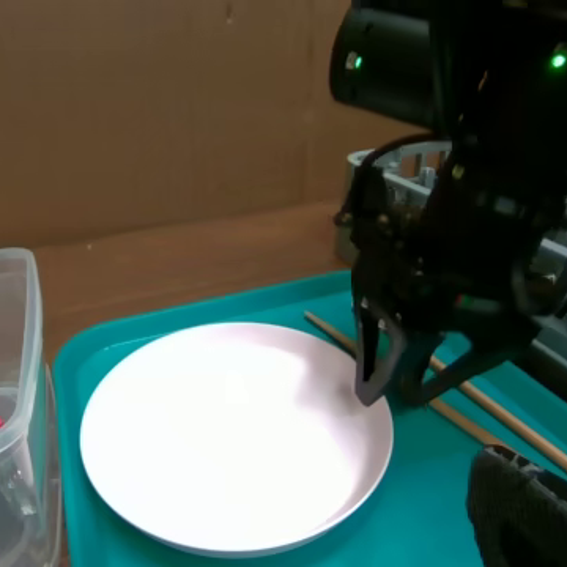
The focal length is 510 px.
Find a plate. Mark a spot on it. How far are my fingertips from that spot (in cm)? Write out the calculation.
Where the fingertips would meet: at (221, 466), depth ≈ 9.5 cm
Plate: at (233, 433), depth ≈ 31.7 cm
Ahead = object depth - fingertip depth = 31.7 - 9.5 = 22.2 cm
Right of the fingertips ≈ 0.5 cm
Down from the fingertips ≈ 5.8 cm
Distance = √(ahead² + right² + down²) = √(22.2² + 0.5² + 5.8²) = 23.0 cm
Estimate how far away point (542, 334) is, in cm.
33.5
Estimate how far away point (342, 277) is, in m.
0.463
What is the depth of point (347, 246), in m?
0.531
